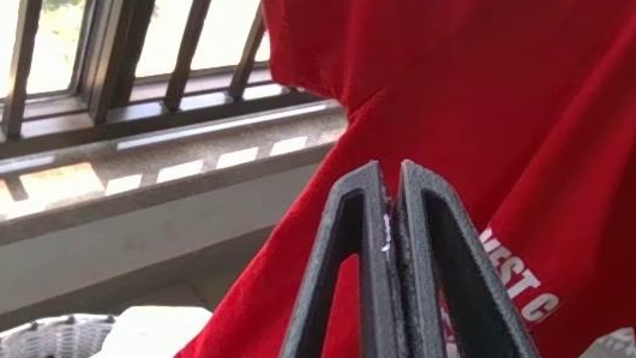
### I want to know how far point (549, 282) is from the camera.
Around 50.2 cm.

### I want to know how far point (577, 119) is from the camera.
Around 46.7 cm.

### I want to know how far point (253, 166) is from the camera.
Around 122.2 cm.

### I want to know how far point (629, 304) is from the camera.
Around 52.9 cm.

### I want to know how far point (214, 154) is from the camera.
Around 120.2 cm.

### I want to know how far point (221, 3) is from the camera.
Around 116.6 cm.

